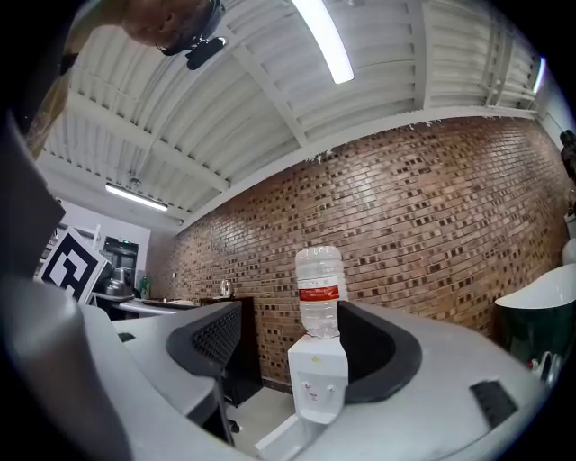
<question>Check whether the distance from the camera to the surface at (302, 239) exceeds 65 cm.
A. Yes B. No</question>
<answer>A. Yes</answer>
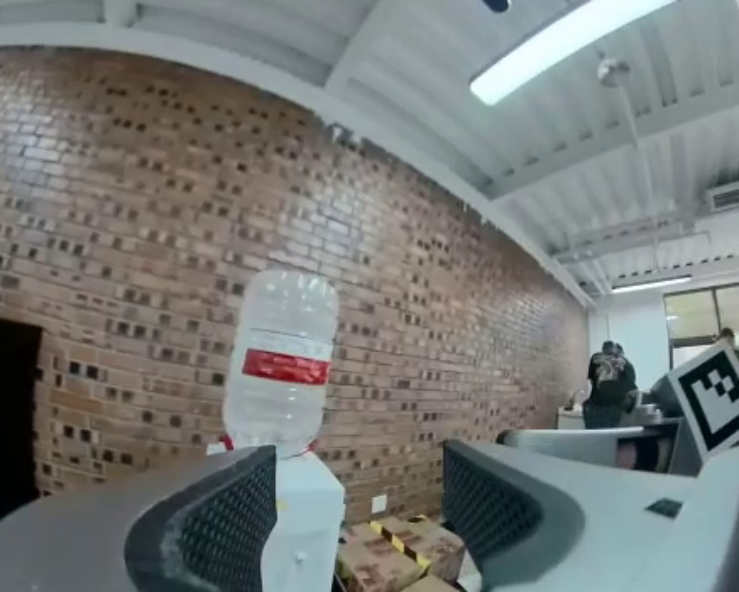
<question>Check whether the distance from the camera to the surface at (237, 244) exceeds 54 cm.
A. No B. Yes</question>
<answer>B. Yes</answer>
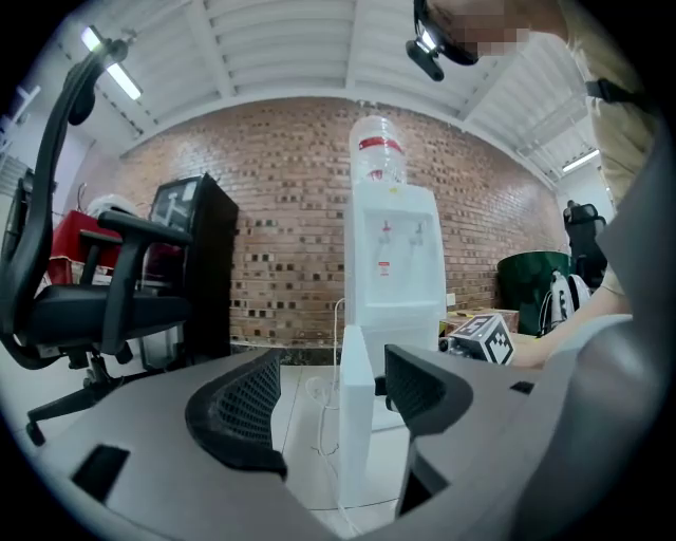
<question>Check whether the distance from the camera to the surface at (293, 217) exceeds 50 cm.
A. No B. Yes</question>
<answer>B. Yes</answer>
